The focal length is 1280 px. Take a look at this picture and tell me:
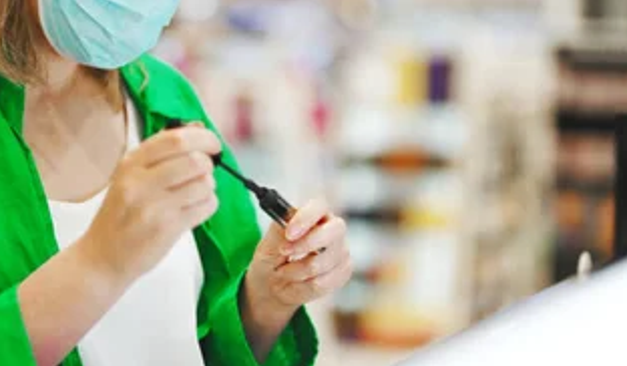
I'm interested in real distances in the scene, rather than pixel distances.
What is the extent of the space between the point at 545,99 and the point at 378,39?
56.5 inches

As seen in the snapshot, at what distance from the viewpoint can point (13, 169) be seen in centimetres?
105

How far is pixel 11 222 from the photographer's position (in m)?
1.05

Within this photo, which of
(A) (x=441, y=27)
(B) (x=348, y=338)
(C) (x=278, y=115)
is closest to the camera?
(C) (x=278, y=115)

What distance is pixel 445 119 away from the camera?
6403mm

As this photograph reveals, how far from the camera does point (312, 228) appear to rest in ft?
3.74

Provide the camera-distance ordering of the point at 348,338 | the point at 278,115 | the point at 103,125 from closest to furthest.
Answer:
the point at 103,125, the point at 278,115, the point at 348,338

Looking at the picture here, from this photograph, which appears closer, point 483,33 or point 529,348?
point 529,348

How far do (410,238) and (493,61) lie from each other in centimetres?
112

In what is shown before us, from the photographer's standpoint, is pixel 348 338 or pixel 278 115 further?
pixel 348 338

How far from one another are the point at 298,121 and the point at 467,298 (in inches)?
84.0

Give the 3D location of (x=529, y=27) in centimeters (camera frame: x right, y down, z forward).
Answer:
(215, -155, 1281)

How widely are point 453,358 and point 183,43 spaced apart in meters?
1.33

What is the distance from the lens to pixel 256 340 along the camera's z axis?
1237mm

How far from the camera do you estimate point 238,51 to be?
5576mm

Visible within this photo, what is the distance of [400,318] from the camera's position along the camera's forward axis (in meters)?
6.25

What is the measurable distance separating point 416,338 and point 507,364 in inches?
190

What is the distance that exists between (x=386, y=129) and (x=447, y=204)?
475 mm

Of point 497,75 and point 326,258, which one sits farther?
point 497,75

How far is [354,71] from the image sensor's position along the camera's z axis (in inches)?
254

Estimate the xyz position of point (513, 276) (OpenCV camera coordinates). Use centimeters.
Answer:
(112, 52, 727)

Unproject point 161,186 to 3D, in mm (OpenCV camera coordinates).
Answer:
(-112, 2, 946)

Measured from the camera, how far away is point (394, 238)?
253 inches
